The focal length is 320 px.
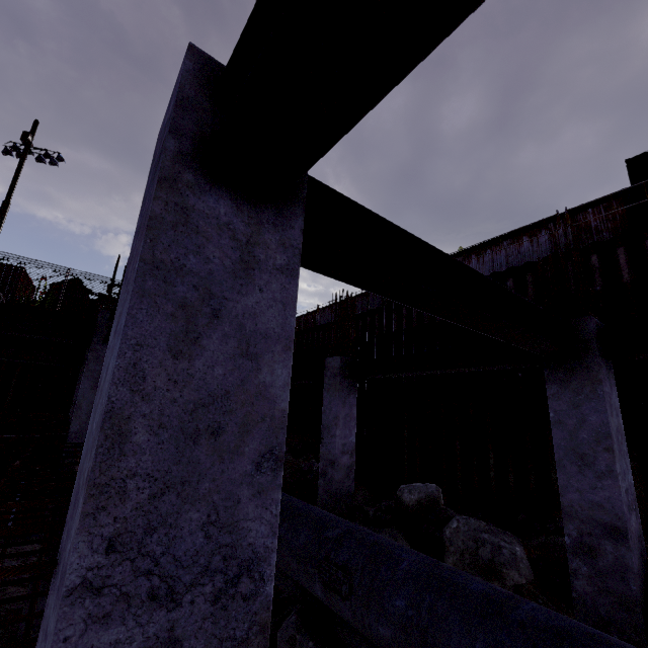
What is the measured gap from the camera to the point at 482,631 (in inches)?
73.3

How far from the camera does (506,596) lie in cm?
201

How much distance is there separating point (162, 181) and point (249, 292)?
48 centimetres

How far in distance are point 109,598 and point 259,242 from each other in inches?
47.3

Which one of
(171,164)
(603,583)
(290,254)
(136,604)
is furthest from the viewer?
(603,583)

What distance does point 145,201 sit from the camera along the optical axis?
56.4 inches

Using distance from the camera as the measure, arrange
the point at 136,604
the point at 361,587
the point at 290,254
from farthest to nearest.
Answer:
the point at 361,587 > the point at 290,254 > the point at 136,604

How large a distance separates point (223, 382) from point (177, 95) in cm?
109

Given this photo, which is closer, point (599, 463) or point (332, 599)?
point (332, 599)

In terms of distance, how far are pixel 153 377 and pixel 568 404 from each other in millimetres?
4915

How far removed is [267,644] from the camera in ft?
3.51

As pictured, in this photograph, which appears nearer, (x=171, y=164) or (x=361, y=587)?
(x=171, y=164)

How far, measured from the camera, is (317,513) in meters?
3.47

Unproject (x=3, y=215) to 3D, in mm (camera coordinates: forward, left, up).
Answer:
(17750, 17556, 5963)

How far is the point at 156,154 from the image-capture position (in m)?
1.50

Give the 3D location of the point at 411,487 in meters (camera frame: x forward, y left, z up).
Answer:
(7.17, -1.94, -3.62)

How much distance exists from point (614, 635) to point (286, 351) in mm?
5009

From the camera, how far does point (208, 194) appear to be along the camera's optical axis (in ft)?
4.04

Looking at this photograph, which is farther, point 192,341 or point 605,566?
point 605,566

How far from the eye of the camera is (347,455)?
763 cm

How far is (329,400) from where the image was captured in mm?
8008

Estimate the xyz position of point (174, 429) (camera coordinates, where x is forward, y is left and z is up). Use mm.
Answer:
(1019, 469, -333)

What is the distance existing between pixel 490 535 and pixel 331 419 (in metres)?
3.73
